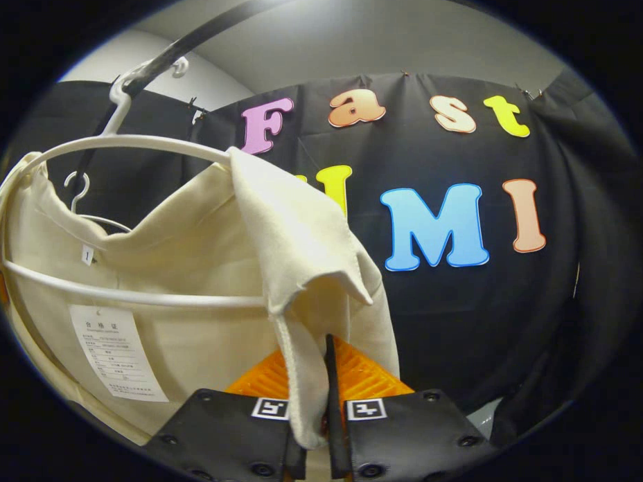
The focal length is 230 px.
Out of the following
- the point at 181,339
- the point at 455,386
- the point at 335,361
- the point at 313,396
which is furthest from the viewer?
the point at 455,386

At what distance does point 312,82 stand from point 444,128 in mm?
659

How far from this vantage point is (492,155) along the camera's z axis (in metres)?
0.565

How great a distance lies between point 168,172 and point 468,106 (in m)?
1.490

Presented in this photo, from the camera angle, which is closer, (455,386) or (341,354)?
(341,354)

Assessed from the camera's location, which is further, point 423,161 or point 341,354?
point 423,161

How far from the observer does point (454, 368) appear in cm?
56.1

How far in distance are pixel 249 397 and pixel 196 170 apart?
1.142 metres

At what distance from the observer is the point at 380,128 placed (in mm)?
696

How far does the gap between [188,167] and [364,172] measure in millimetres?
869

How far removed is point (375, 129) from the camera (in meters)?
0.700

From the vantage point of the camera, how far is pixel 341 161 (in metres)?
0.731

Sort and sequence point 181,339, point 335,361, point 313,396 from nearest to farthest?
point 313,396 < point 335,361 < point 181,339

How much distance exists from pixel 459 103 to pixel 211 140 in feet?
3.927

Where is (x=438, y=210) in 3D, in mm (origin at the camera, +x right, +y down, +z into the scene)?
(374, -113, 627)

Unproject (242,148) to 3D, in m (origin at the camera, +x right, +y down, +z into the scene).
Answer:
(-0.351, -0.470, 0.863)

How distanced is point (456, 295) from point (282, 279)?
2.302 ft

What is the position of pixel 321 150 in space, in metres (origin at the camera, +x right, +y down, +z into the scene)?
(-0.001, -0.380, 0.755)

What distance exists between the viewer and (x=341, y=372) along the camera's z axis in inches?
3.63

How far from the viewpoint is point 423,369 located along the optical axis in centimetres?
59.6

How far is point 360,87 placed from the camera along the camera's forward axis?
72.8 cm

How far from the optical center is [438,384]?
22.48 inches
